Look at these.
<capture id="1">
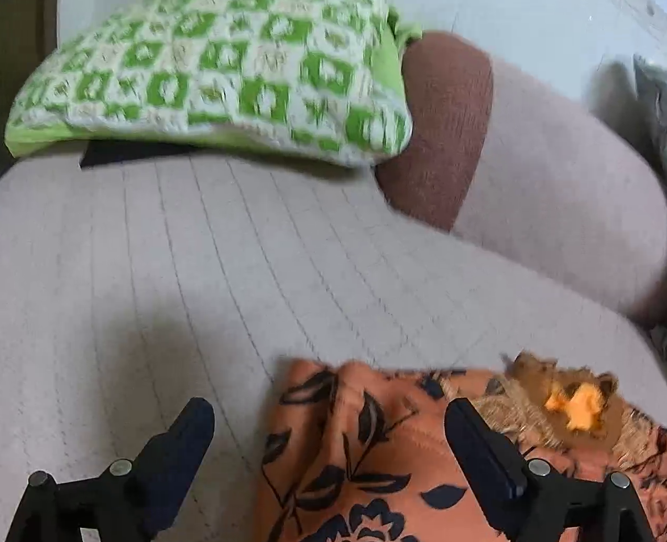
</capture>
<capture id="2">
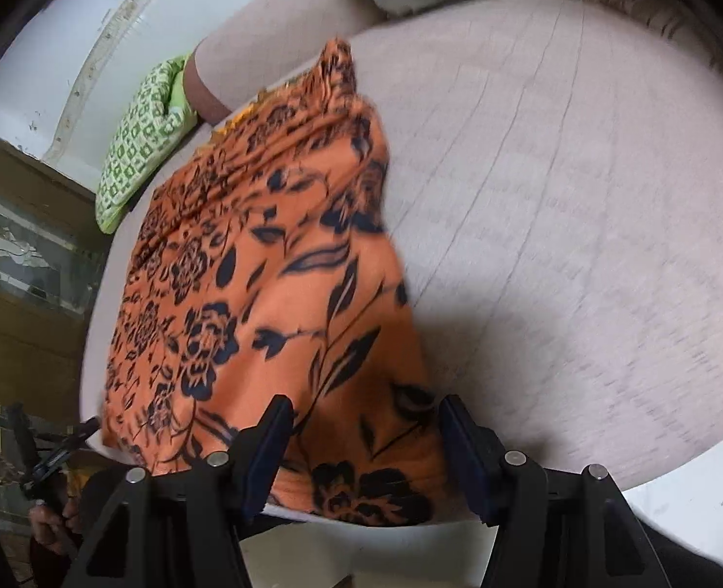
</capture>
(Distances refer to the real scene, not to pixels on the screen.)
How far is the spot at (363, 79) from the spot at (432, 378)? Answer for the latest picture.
I get 11.6 in.

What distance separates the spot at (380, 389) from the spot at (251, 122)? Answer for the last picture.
Close to 15.6 in.

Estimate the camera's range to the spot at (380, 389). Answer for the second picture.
Looks like 4.6 in.

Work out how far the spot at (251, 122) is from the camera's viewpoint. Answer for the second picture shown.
Approximately 13.6 in.

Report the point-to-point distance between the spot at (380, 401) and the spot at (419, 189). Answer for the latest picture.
Best guess: 4.1 in.

